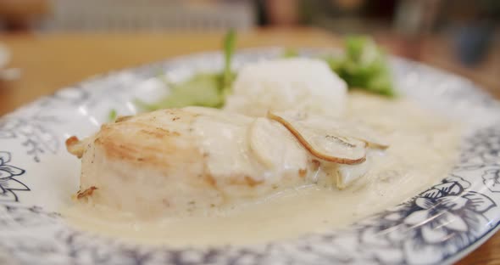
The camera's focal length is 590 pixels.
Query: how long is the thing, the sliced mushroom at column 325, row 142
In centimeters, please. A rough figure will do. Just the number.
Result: 5
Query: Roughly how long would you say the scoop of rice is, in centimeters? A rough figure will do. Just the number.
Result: 7
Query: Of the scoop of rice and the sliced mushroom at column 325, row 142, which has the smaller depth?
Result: sliced mushroom
